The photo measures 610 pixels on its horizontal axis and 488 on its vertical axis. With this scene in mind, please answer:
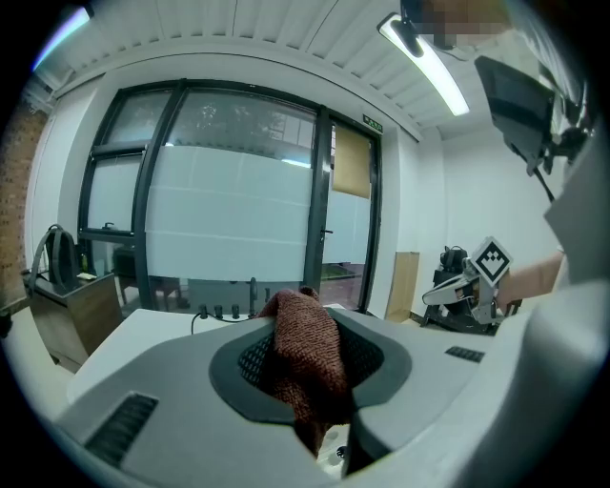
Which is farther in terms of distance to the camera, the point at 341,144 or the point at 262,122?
the point at 341,144

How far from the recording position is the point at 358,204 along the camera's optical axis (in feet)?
5.406

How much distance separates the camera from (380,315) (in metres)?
1.609

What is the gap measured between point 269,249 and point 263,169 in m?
0.756

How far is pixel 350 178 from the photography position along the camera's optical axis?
156.5 cm

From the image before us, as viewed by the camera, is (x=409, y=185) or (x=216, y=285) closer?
(x=216, y=285)

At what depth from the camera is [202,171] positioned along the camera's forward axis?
1.014 meters

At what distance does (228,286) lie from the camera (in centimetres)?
122.3

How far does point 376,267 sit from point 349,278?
0.411 metres

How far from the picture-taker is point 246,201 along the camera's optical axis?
120.1cm

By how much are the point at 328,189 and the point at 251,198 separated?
2.578ft

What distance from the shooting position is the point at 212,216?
1100 mm

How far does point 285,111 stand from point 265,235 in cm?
137.0

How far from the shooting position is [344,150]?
1498mm

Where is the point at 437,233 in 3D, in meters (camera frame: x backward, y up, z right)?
(-1.523, 0.136, 1.743)

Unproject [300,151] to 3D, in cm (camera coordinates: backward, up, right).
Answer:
(-133.6, 95.4, -6.5)

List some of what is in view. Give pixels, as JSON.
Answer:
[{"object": "cloth", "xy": [308, 355]}]
